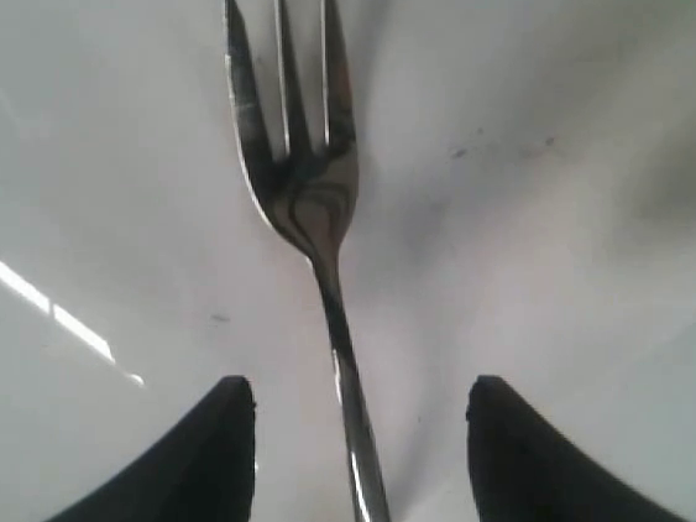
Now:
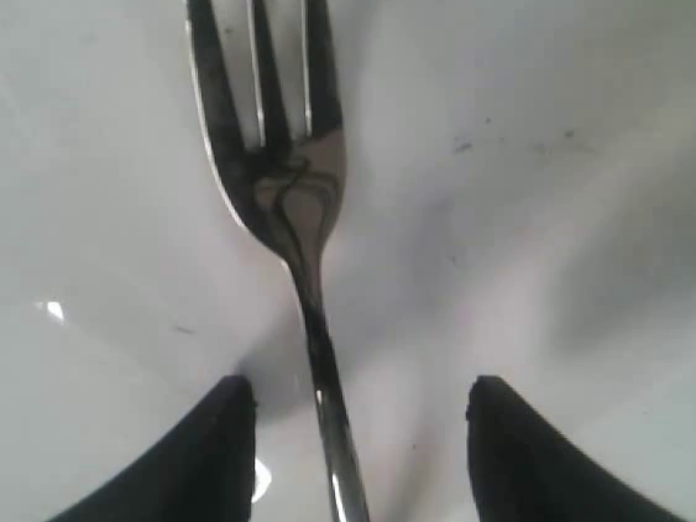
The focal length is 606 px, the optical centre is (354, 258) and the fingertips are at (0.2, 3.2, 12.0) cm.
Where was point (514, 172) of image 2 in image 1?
[503, 175]
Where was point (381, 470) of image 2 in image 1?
[391, 439]
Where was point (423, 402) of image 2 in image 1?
[427, 379]
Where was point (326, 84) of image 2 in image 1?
[342, 106]
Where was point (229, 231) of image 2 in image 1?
[256, 230]
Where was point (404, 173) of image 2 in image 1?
[408, 179]
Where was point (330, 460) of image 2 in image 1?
[349, 440]
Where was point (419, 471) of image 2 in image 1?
[425, 440]
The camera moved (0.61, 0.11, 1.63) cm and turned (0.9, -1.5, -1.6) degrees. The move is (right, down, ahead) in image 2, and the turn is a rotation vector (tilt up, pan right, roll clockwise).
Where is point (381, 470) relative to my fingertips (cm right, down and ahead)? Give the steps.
Match in image 1: (391, 439)
Lens distortion: small
Without the rotation = (391, 439) rotated by (-0.9, 1.5, 1.6) degrees = (402, 451)
Disparity in x = 402 - 381 = 21 px
Pixels from centre = 402 - 354 = 48 px
Depth = (focal length * move right - pixels from centre * move ahead) / disparity = (606 * 0.61 - 48 * 1.63) / 21 = (369.66 - 78.24) / 21 = 291.42 / 21 = 13.9 cm
Right of the camera = (x - centre x) * depth / focal length = (381 - 354) * 13.9 / 606 = 0.6 cm
Down from the camera = (y - centre y) * depth / focal length = (470 - 258) * 13.9 / 606 = 4.9 cm
Offset = (right, down, depth) - fingertips = (0.6, 4.9, 13.9) - (0.2, 3.2, 12.0) = (0.4, 1.7, 1.9) cm
Between the fingers? no
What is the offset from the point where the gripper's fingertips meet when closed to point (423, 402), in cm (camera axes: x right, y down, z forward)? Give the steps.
Match in image 1: (427, 379)
Lens distortion: small
Without the rotation = (427, 379) rotated by (-0.9, 1.5, 1.6) degrees = (440, 392)
Disparity in x = 440 - 423 = 17 px
Pixels from centre = 440 - 354 = 86 px
Depth = (focal length * move right - pixels from centre * move ahead) / disparity = (606 * 0.61 - 86 * 1.63) / 17 = (369.66 - 140.18) / 17 = 229.48 / 17 = 13.5 cm
Right of the camera = (x - centre x) * depth / focal length = (423 - 354) * 13.5 / 606 = 1.5 cm
Down from the camera = (y - centre y) * depth / focal length = (402 - 258) * 13.5 / 606 = 3.2 cm
Offset = (right, down, depth) - fingertips = (1.5, 3.2, 13.5) - (0.2, 3.2, 12.0) = (1.3, 0.0, 1.5) cm
Between the fingers? maybe
